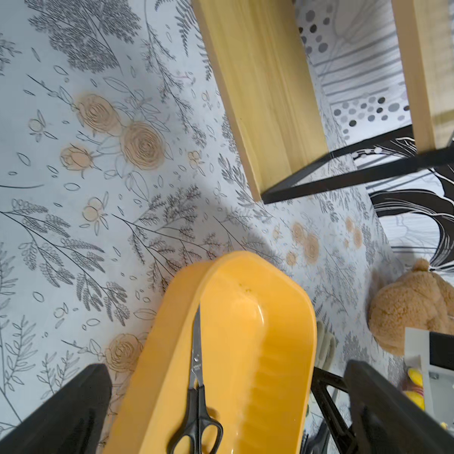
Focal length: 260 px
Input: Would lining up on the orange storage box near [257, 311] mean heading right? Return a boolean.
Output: true
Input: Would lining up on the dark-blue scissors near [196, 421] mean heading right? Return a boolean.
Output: false
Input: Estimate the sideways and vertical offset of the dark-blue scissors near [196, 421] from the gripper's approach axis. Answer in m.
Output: left: 0.022 m, then down: 0.153 m
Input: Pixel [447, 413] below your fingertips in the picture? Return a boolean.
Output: true
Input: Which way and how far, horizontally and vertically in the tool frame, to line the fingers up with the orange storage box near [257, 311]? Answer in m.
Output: right: 0.040 m, then down: 0.124 m
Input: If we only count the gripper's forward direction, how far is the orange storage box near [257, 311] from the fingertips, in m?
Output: around 0.160 m
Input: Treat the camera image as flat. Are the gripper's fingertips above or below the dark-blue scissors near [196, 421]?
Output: above
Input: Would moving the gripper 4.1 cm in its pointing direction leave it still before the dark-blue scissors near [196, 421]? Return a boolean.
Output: true
